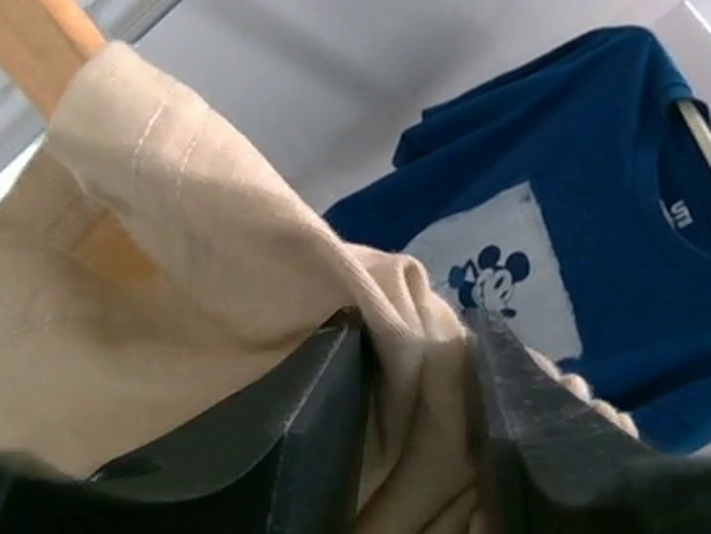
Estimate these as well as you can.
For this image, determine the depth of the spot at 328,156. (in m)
0.860 m.

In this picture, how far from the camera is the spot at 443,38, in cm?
76.3 cm.

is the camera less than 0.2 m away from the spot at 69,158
Yes.

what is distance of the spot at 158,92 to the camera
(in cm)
15.2 cm.

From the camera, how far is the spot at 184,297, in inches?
6.4 in.

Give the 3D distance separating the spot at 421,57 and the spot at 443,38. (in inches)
1.2 in.

